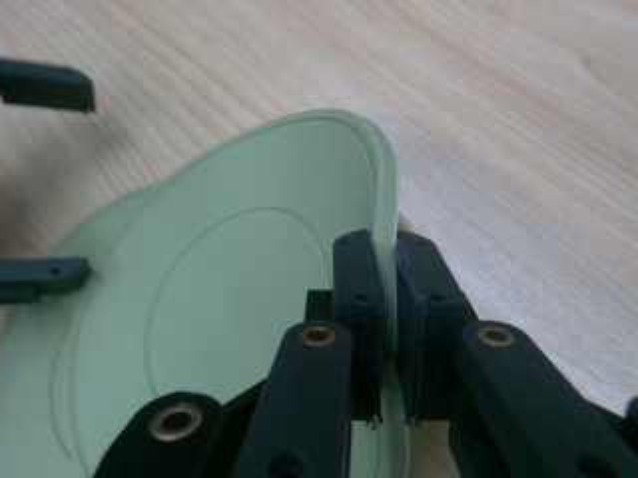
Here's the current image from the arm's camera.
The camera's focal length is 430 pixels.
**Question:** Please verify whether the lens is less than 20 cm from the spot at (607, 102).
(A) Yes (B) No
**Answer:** A

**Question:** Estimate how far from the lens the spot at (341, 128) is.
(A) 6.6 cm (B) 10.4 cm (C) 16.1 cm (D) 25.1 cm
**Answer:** C

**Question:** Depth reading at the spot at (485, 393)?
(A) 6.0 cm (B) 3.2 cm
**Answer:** A

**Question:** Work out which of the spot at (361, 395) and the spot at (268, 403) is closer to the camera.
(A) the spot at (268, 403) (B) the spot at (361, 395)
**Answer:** A

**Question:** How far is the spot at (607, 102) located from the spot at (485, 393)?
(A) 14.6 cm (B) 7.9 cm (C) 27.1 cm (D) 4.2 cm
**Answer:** A

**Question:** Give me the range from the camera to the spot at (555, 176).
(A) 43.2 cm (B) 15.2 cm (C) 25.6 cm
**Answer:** B

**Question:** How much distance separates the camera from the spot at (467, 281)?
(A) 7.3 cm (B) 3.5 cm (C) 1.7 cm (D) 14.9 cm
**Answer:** D

